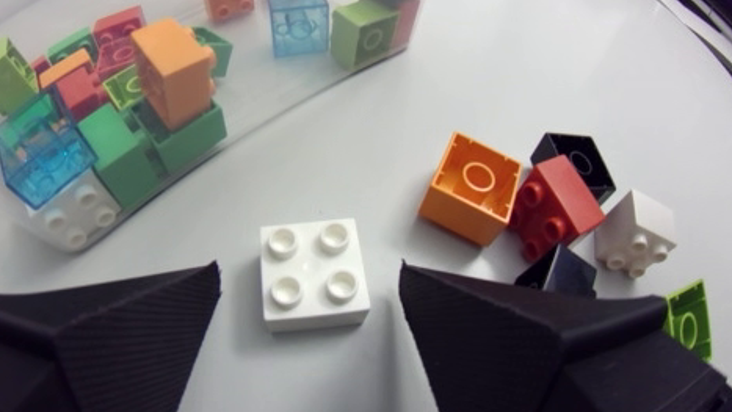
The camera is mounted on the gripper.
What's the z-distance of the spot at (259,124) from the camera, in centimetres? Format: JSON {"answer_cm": 15.2}
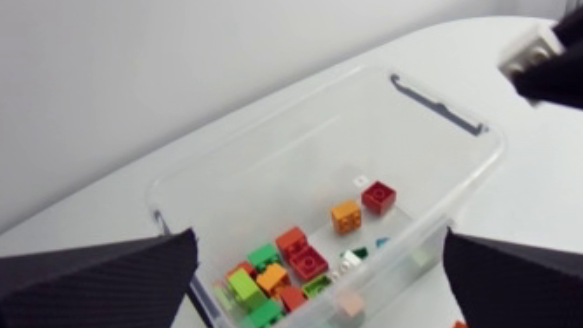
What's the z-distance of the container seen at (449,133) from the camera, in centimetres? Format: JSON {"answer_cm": 37.2}
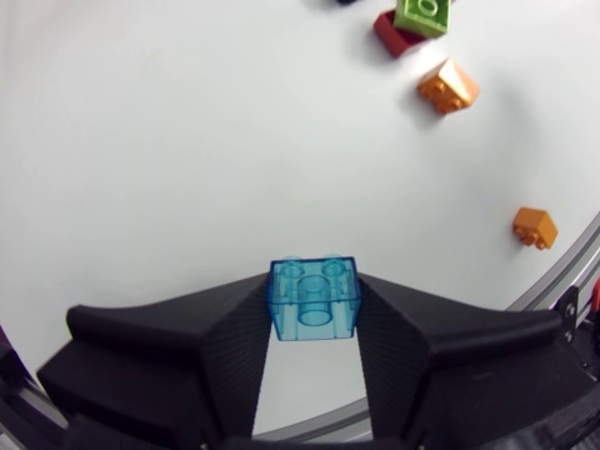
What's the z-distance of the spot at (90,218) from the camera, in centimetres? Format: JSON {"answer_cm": 17.1}
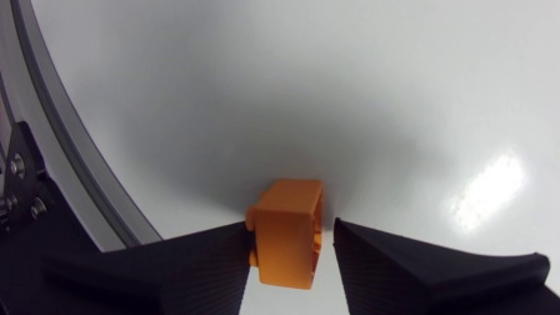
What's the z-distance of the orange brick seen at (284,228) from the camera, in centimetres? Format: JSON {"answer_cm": 9.5}
